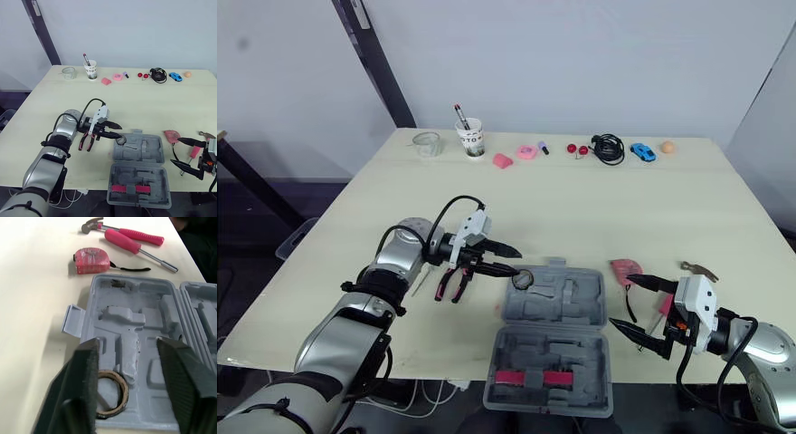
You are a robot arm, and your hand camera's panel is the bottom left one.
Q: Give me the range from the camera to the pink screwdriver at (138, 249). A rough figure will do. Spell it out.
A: thirty-four centimetres
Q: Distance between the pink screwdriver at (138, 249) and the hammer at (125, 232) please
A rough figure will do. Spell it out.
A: seven centimetres
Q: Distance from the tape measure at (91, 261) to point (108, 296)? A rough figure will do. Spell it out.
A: eight centimetres
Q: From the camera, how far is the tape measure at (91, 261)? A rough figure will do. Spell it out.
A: twenty-nine centimetres
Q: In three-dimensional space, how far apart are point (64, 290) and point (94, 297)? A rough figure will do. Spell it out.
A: five centimetres
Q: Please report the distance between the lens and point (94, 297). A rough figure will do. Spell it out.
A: twenty-four centimetres
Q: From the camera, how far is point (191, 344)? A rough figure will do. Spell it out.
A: nineteen centimetres
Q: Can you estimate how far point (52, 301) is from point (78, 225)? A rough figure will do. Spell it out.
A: twenty-six centimetres
